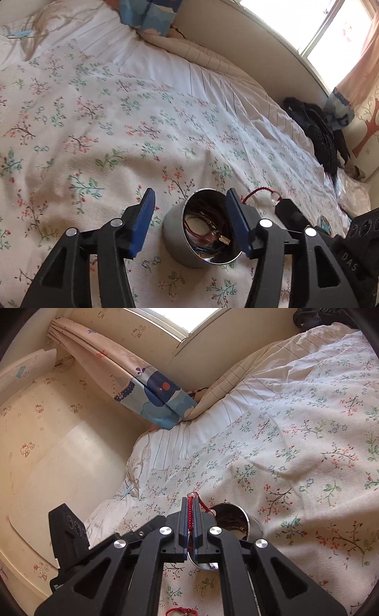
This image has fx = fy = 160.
Tell me whether the small metal clasp at pixel x=223, y=239 is closer to the camera than the metal tin at pixel x=176, y=238. Return a boolean.
False
From the camera, how far is the floral bed at pixel x=86, y=127?
Roughly 0.209 m
For this image, determine the depth of the spot at x=291, y=179.
Roughly 0.385 m
Please report the distance between the lens and the spot at x=293, y=193.
Roughly 0.355 m
Farther one, the spot at x=110, y=43 or the spot at x=140, y=171?
The spot at x=110, y=43
What depth would a depth sensor at the camera report for the spot at x=85, y=103?
Roughly 0.243 m
